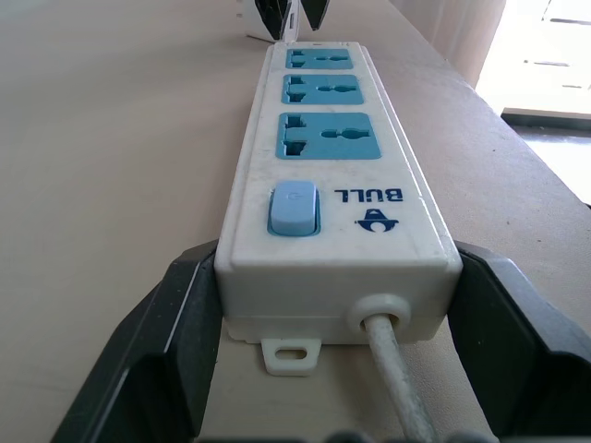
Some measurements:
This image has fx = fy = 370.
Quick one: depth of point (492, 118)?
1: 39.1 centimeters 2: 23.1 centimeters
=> 2: 23.1 centimeters
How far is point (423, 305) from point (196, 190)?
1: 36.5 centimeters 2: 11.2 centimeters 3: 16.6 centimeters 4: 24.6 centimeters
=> 2: 11.2 centimeters
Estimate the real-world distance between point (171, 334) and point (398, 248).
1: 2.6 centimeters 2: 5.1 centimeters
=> 2: 5.1 centimeters
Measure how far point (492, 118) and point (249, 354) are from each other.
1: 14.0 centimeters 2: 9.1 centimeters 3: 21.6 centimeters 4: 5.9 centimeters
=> 3: 21.6 centimeters
